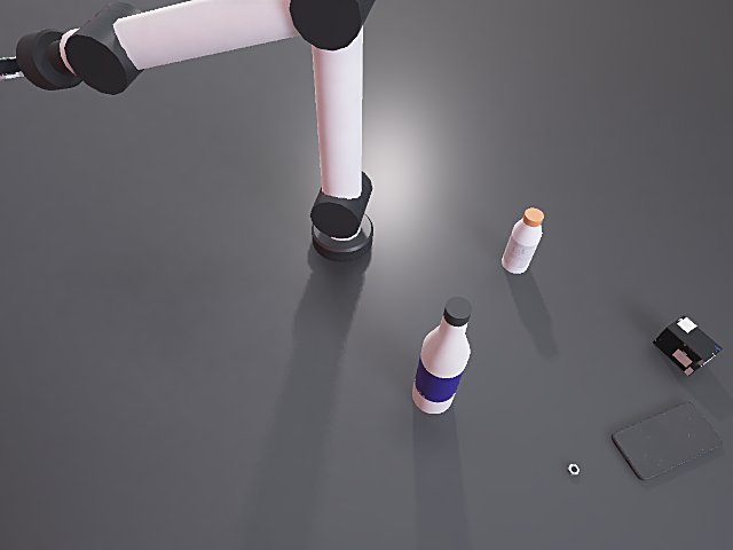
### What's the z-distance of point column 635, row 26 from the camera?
57.7 inches

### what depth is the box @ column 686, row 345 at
30.7 inches

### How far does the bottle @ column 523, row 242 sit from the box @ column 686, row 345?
11.1 inches

